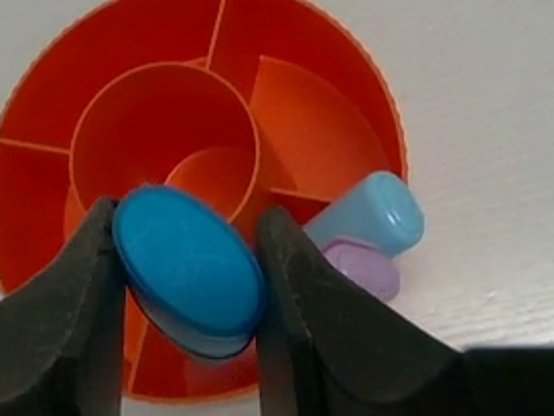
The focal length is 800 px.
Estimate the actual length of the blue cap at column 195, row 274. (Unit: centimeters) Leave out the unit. 2.7
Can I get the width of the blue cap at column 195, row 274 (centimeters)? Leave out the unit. 1.7
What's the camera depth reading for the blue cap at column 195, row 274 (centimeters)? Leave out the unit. 11.4
